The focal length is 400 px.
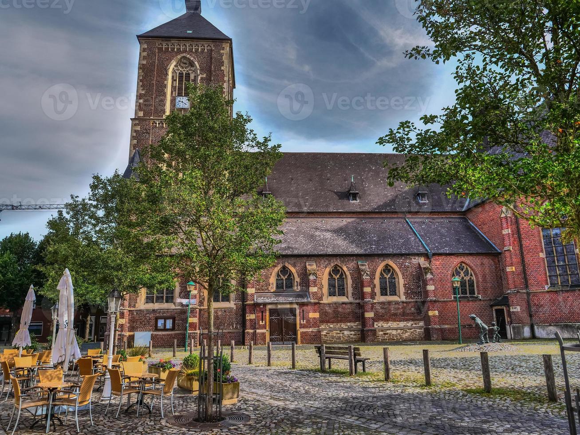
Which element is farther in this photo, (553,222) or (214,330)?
(214,330)

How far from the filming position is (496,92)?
9.28 m

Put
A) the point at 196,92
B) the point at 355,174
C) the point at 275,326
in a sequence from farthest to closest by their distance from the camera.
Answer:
the point at 355,174
the point at 275,326
the point at 196,92

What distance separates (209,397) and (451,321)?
72.2 ft

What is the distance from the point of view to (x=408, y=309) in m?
26.3

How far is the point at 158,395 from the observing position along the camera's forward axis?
8.70 m

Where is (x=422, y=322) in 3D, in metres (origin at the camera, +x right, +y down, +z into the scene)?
(8.55, 6.81, 25.98)

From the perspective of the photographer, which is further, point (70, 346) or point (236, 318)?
point (236, 318)

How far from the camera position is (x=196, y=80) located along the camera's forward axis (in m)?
33.1

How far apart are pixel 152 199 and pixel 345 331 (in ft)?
50.9

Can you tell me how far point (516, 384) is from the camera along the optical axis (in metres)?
10.7

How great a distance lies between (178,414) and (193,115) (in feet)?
36.0

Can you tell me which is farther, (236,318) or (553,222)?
(236,318)

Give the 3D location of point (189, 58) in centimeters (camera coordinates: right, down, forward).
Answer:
(-840, -1327, 3353)

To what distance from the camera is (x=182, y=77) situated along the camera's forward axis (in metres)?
33.2

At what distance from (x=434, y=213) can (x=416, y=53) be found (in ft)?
78.4

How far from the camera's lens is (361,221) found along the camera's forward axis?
30.7 meters

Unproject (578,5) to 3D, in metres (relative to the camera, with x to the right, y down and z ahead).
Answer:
(4.91, -3.61, 6.86)

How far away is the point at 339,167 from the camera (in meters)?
34.7

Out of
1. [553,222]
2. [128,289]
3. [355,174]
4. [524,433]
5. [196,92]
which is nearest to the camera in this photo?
[524,433]

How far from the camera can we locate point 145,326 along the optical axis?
82.1 feet

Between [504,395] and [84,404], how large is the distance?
9.08 m

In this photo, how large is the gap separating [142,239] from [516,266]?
22.7 m
